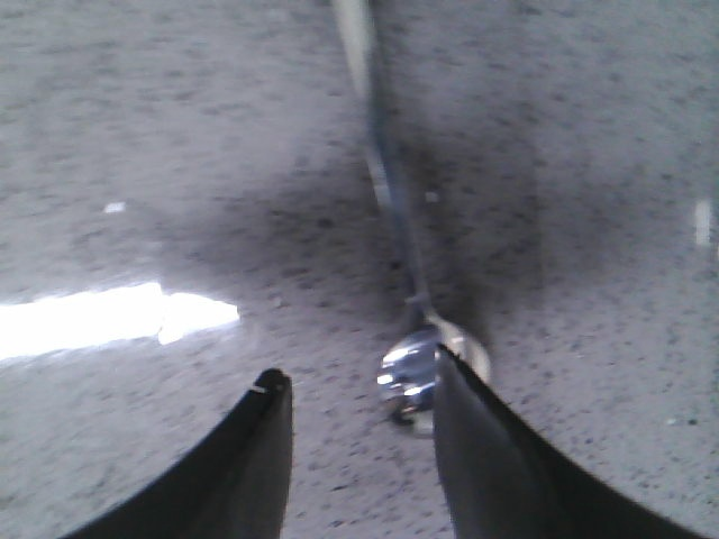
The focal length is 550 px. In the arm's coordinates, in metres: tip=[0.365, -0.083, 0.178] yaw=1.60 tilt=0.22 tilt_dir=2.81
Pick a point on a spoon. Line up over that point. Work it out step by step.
Spoon: pixel (408, 370)
Spot straight below the gripper: (352, 323)
Gap right in the picture ≈ 0.019 m
Gap up in the picture ≈ -0.018 m
Picture right, in the arm's axes = (cos(yaw), sin(yaw)) = (cos(1.60), sin(1.60)) = (-0.029, 1.000)
Picture up, in the arm's axes = (-sin(yaw), cos(yaw)) = (-1.000, -0.029)
Move = gap right * picture right + gap up * picture up = 0.019 * (-0.029, 1.000) + (-0.018) * (-1.000, -0.029) = (0.017, 0.020) m
Target = tip + move = (0.365, -0.083) + (0.017, 0.020) = (0.382, -0.063) m
Length of the move = sqrt(0.017^2 + 0.020^2) = 0.026 m
Lined up already (within 0.02 m)? 0.026 >= 0.02, so no
